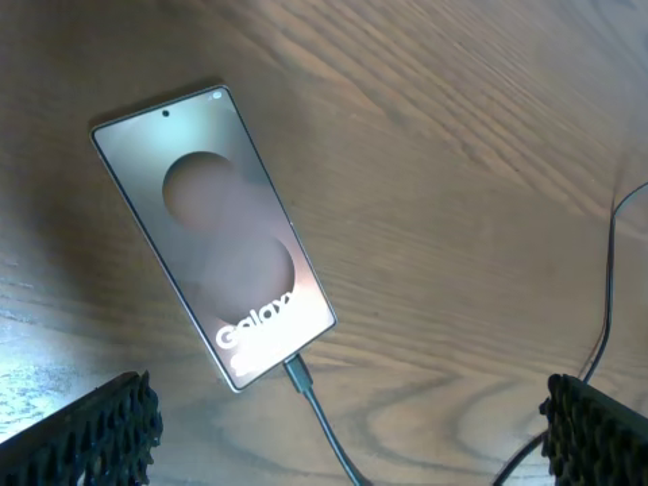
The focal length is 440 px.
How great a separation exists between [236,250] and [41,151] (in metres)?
0.106

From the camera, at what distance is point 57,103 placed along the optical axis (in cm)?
22.5

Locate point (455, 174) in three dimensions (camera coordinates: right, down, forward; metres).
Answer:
(0.110, -0.057, 0.359)

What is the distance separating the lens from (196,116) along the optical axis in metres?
0.249

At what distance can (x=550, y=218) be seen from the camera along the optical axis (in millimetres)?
425

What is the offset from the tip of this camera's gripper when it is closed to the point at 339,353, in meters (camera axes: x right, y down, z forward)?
(0.004, 0.042, 0.209)

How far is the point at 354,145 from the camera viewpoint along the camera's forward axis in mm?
310

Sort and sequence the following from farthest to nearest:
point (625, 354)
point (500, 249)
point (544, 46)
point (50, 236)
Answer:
point (625, 354) > point (544, 46) > point (500, 249) > point (50, 236)

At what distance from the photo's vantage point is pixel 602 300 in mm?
475

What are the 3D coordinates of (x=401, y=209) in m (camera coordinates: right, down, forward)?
(0.060, -0.025, 0.331)

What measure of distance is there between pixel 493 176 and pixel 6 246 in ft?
1.142

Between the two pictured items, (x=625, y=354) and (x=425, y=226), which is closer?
(x=425, y=226)

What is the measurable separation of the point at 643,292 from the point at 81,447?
63.6 cm

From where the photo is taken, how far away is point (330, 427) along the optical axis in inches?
11.73

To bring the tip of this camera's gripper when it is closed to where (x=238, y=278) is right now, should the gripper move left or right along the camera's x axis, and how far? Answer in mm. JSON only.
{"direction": "left", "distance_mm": 56}

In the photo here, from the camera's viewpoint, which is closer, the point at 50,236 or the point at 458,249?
the point at 50,236

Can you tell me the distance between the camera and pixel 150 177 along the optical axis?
239mm

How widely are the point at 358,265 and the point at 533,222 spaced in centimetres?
21.0

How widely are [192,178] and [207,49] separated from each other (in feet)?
0.256

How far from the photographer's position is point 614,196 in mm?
489

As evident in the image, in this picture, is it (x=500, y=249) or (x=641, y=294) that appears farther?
(x=641, y=294)

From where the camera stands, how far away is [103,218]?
0.235 meters

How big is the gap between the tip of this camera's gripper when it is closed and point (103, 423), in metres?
0.048

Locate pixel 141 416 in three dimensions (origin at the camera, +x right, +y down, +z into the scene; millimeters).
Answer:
(-37, 35, 92)

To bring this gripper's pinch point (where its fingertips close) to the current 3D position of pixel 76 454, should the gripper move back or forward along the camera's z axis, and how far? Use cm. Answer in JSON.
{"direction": "back", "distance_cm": 2.3}

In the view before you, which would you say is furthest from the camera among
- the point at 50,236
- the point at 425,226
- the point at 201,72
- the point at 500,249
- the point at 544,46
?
the point at 544,46

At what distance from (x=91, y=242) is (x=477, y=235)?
287 mm
